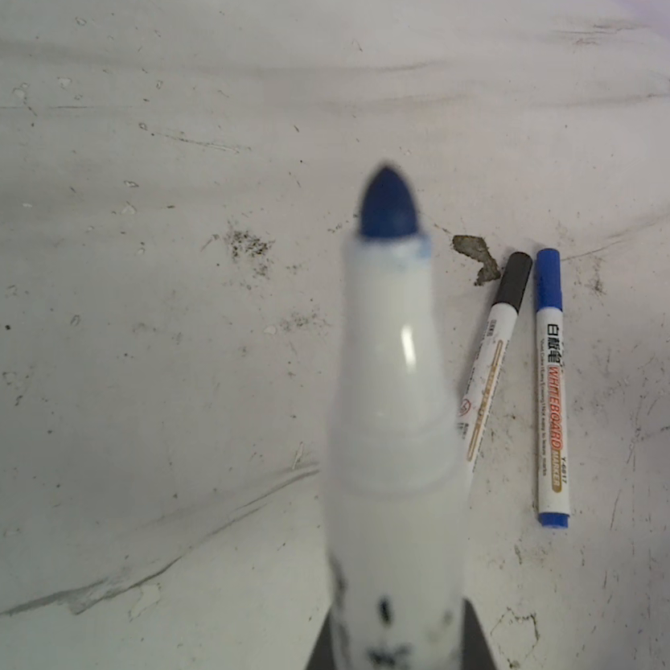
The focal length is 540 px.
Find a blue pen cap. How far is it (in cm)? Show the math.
Position in the image: (549, 265)
Endpoints: (548, 248), (549, 306)
Size in the image = sqrt((549 - 548)^2 + (306 - 248)^2) = 58 px
Real size ≈ 3.2 cm
Distance from the camera = focal length * real size / size in the image = 540 * 3.2 / 58 = 29.8 cm
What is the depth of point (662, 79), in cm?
44.7
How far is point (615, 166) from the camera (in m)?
0.378
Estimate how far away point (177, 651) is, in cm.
17.5
